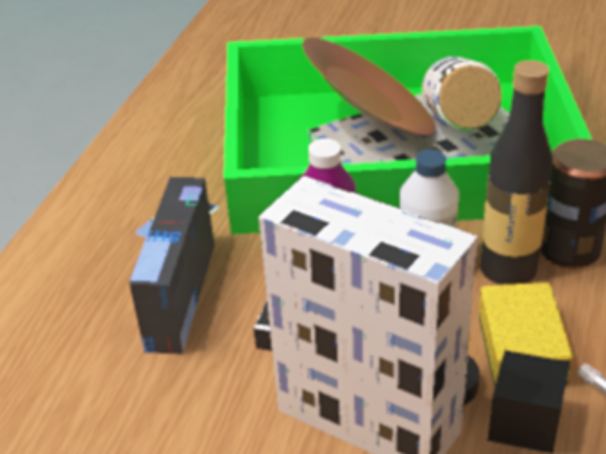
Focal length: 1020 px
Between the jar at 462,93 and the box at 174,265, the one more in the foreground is the box.
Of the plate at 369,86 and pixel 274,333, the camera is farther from the plate at 369,86.
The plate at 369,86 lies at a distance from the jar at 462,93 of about 174 millimeters.
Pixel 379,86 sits 1284 millimeters from the camera.
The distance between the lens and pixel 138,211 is 1170 millimeters.
